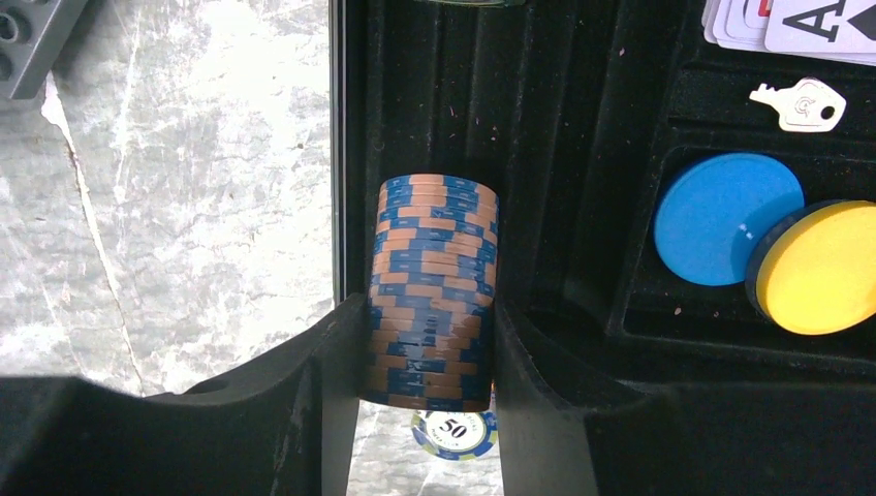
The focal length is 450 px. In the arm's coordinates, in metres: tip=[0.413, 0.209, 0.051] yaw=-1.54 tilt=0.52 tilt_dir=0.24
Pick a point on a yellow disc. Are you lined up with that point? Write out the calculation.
Yellow disc: at (816, 274)
Going straight down, the gripper lands at: (428, 302)
Offset right in the image ≈ 0.130 m
Offset up in the image ≈ 0.009 m
Image right, in the arm's axes = (cos(yaw), sin(yaw)) = (cos(-1.54), sin(-1.54)) = (0.031, -1.000)
Image up, in the arm's axes = (-sin(yaw), cos(yaw)) = (1.000, 0.031)
Move = offset right * image right + offset up * image up = 0.130 * (0.031, -1.000) + 0.009 * (1.000, 0.031) = (0.013, -0.130) m
New position = tip + move = (0.413, 0.209) + (0.013, -0.130) = (0.426, 0.079) m
Distance to move = sqrt(0.013^2 + (-0.130)^2) = 0.131 m
Lined up (within 0.02 m)? 0.131 >= 0.02, so no
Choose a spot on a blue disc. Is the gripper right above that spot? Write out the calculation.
Blue disc: at (731, 196)
Going straight down, the gripper lands at: (428, 302)
Offset right in the image ≈ 0.101 m
Offset up in the image ≈ 0.032 m
Image right, in the arm's axes = (cos(yaw), sin(yaw)) = (cos(-1.54), sin(-1.54)) = (0.031, -1.000)
Image up, in the arm's axes = (-sin(yaw), cos(yaw)) = (1.000, 0.031)
Move = offset right * image right + offset up * image up = 0.101 * (0.031, -1.000) + 0.032 * (1.000, 0.031) = (0.035, -0.100) m
New position = tip + move = (0.413, 0.209) + (0.035, -0.100) = (0.448, 0.109) m
Distance to move = sqrt(0.035^2 + (-0.100)^2) = 0.106 m
Lined up (within 0.02 m)? 0.106 >= 0.02, so no
